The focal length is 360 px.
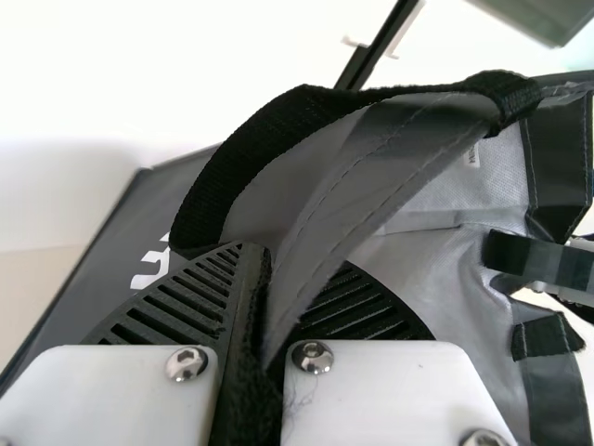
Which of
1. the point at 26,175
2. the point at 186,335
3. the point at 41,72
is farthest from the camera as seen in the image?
the point at 26,175

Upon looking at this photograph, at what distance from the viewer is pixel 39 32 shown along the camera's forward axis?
0.910 ft

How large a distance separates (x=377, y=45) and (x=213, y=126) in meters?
0.21

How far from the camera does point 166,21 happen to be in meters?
0.31

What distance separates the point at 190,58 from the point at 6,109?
16.7cm

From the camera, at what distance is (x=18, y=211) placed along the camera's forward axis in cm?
40.6

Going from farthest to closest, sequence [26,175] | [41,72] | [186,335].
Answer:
[26,175] → [41,72] → [186,335]

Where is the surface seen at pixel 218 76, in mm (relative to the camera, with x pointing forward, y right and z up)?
(372, -81, 145)

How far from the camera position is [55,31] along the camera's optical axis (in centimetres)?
28.1

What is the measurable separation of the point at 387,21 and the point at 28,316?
1.707 feet

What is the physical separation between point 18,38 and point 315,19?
0.25 m

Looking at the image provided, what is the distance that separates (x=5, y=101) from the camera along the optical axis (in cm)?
30.9

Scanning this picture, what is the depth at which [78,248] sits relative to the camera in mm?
483

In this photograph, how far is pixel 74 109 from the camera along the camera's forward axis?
13.36 inches

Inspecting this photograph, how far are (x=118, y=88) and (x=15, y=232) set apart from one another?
237mm

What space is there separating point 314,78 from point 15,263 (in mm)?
423

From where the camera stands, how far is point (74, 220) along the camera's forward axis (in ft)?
1.49

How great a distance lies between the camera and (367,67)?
0.44 metres

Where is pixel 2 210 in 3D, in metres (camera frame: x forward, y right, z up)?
(0.396, -0.326, 0.007)

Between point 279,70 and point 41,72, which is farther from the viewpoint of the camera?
point 279,70

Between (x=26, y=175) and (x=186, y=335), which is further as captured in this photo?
(x=26, y=175)

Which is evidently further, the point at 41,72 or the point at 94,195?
the point at 94,195

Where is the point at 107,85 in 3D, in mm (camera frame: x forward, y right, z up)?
(332, -176, 122)
